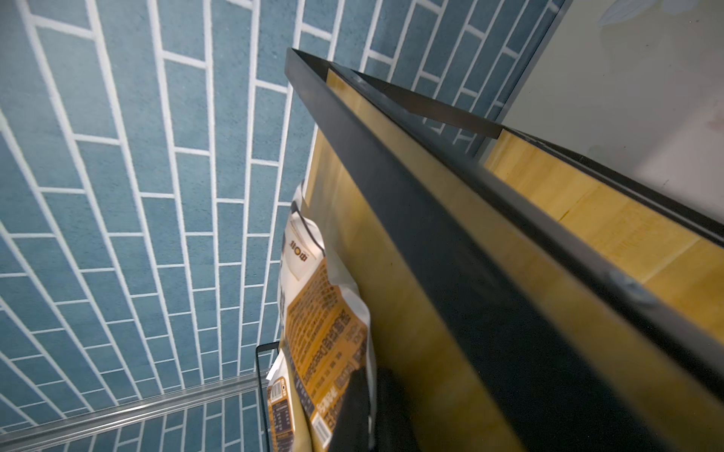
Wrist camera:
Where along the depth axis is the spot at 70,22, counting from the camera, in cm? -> Approx. 21.4 centimetres.
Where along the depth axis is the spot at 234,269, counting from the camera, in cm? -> Approx. 44.9 centimetres.
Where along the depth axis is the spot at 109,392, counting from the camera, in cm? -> Approx. 52.4 centimetres.
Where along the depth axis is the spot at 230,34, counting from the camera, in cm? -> Approx. 25.3 centimetres.
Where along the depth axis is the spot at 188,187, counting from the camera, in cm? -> Approx. 33.3 centimetres.
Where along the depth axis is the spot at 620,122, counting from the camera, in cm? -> Approx. 30.2 centimetres.
